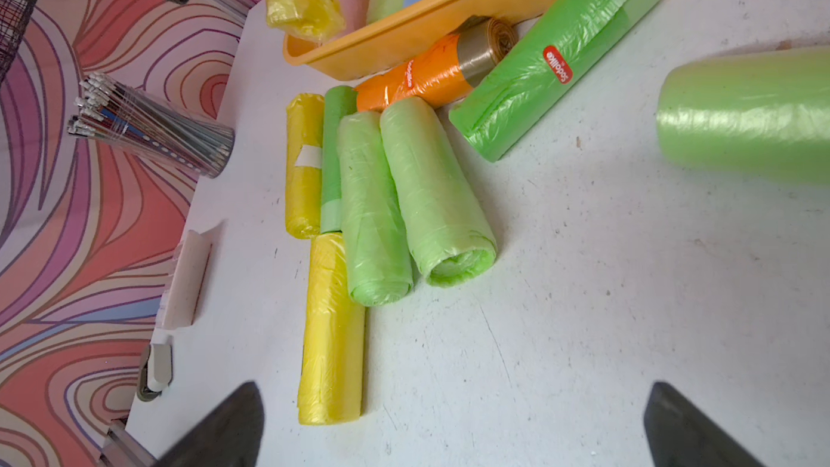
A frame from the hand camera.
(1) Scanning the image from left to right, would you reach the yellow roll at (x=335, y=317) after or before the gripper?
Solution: before
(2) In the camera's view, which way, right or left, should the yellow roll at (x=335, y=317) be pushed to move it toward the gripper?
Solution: right
